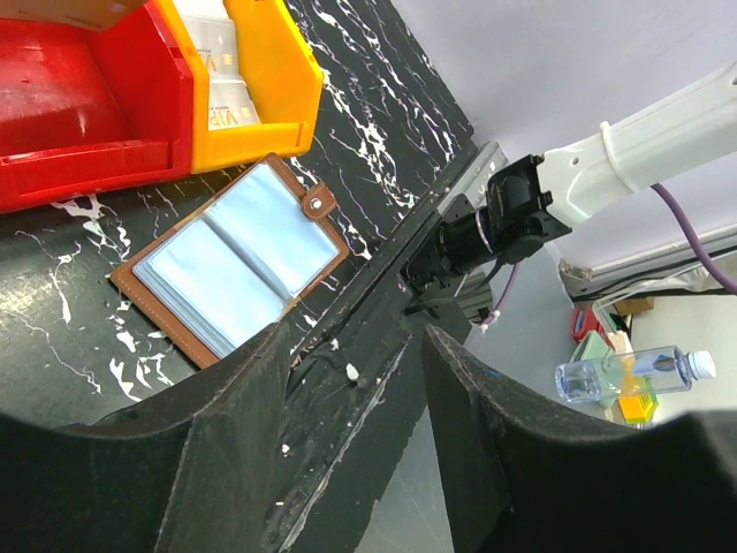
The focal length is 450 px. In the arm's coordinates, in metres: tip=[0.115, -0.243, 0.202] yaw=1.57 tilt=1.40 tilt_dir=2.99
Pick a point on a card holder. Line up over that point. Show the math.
Card holder: pixel (270, 172)
Where the gripper would land: (149, 410)
Offset right in the picture ~ 0.037 m
Offset up in the picture ~ 0.178 m
Picture right, in the arm's axes = (cos(yaw), sin(yaw)) = (cos(1.57), sin(1.57)) = (0.001, 1.000)
Picture up, in the arm's axes = (-sin(yaw), cos(yaw)) = (-1.000, 0.001)
Move = offset right * picture right + offset up * picture up = 0.037 * (0.001, 1.000) + 0.178 * (-1.000, 0.001) = (-0.178, 0.037) m
Target = tip + move = (0.115, -0.243) + (-0.178, 0.037) = (-0.063, -0.206) m
Distance to move = sqrt((-0.178)**2 + 0.037**2) = 0.182 m
Lined up before moving (within 0.02 m)? 0.182 >= 0.02, so no
